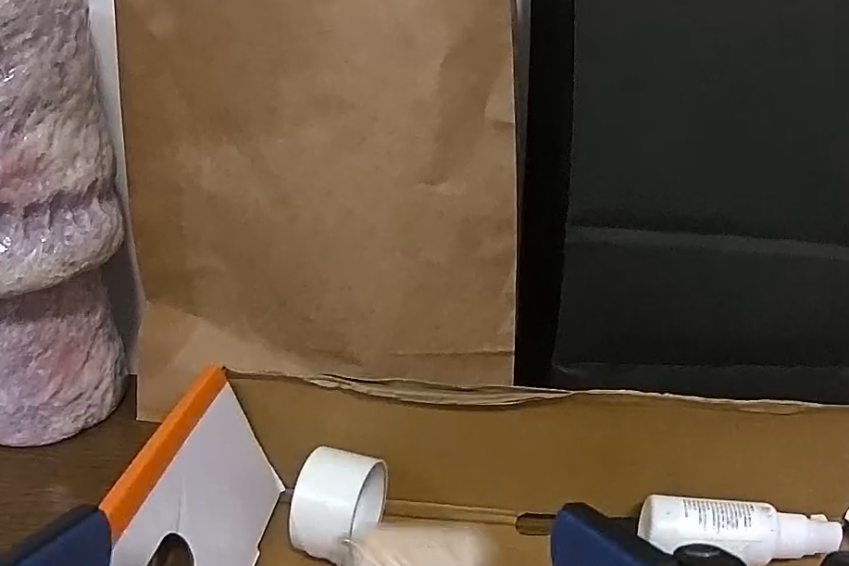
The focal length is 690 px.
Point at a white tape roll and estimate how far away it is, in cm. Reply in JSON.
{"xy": [337, 500], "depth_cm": 25.8}
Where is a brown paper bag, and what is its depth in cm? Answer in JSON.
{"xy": [318, 157], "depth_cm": 32.3}
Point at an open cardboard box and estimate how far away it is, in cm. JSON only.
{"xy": [568, 435], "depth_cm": 27.6}
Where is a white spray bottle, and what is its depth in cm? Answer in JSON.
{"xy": [730, 523], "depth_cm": 24.5}
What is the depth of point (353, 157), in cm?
31.9
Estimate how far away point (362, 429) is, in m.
0.29
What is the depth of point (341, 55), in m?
0.31
